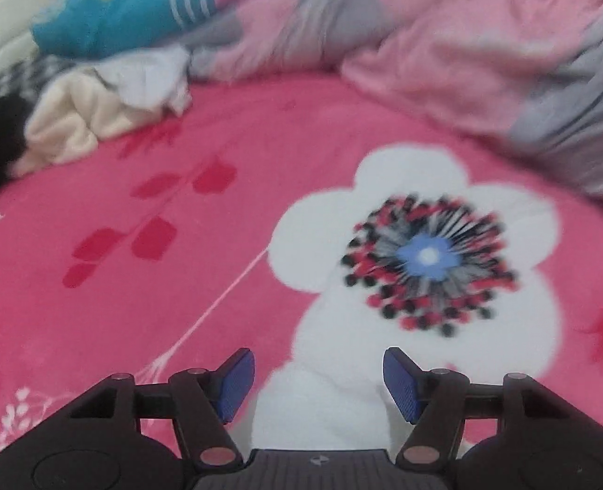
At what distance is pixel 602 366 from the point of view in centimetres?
17.0

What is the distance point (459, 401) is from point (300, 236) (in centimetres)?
21.6

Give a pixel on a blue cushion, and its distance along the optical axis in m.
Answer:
(127,3), 0.444 m

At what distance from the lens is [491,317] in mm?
212

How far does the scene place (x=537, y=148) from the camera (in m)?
0.270

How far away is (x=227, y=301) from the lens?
9.75 inches

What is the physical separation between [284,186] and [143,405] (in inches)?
10.32

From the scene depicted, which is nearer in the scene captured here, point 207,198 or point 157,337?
point 157,337

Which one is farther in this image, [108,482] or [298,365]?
[298,365]

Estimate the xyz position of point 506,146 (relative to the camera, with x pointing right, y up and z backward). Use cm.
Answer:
(20.2, 10.2, -29.6)

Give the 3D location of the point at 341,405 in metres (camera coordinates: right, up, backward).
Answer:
(0.023, -0.095, -0.190)

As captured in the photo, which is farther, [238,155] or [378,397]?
[238,155]

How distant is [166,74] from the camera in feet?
1.463

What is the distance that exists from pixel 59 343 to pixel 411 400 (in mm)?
283

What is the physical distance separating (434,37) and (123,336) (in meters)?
0.434

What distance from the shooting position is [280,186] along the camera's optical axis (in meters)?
0.320

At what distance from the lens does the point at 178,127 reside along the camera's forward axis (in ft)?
1.380

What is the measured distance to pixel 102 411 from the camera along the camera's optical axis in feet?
0.228
